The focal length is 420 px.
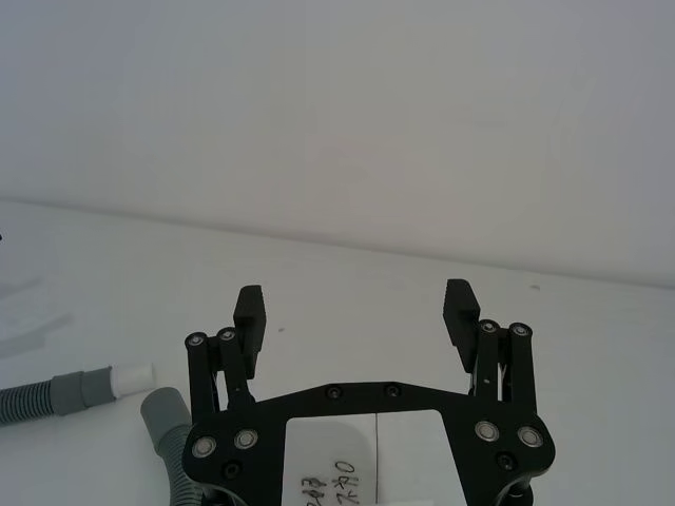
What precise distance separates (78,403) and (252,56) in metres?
0.34

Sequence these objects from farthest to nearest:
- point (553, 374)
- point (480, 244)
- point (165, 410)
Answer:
1. point (480, 244)
2. point (553, 374)
3. point (165, 410)

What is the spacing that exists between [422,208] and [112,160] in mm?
392

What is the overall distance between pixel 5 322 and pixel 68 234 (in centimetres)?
16.5

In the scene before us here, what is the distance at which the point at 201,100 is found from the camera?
456 mm

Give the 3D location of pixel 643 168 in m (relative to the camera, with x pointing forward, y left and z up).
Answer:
(0.401, -0.297, 0.083)

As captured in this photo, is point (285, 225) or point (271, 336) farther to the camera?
point (285, 225)

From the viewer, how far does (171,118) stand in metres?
0.48

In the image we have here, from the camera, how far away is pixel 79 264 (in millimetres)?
450

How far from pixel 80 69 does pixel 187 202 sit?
7.28 inches

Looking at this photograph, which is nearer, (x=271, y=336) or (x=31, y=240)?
(x=271, y=336)

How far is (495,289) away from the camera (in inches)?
17.47

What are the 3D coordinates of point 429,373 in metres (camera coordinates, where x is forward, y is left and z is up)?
(0.340, -0.074, -0.099)

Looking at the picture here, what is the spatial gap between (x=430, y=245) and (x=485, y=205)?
77mm

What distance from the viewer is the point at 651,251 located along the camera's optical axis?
450mm

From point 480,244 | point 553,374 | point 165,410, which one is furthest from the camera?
point 480,244

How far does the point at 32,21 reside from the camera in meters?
0.44

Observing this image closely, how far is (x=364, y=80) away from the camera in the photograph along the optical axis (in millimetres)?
404

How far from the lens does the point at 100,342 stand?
34.9cm

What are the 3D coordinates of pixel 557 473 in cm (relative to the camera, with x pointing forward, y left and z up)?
(27.8, -14.8, -15.0)

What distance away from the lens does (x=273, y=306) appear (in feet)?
1.31

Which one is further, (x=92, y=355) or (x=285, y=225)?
(x=285, y=225)

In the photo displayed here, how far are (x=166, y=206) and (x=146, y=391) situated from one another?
0.30 meters
